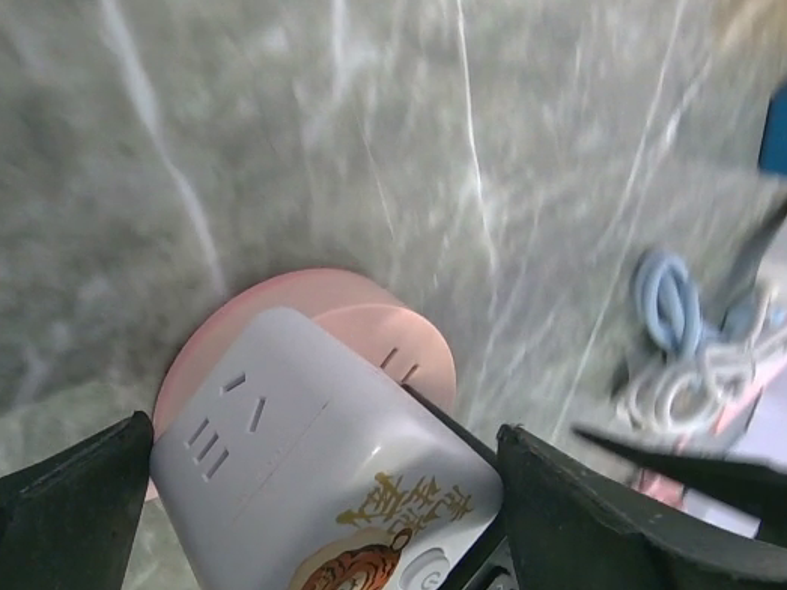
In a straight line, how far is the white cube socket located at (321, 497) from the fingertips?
The distance separating the white cube socket located at (321, 497) from the fingertips is 1.6 in.
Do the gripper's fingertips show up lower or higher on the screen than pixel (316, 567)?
The gripper's fingertips are higher in the image.
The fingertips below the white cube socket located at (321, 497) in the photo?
No.
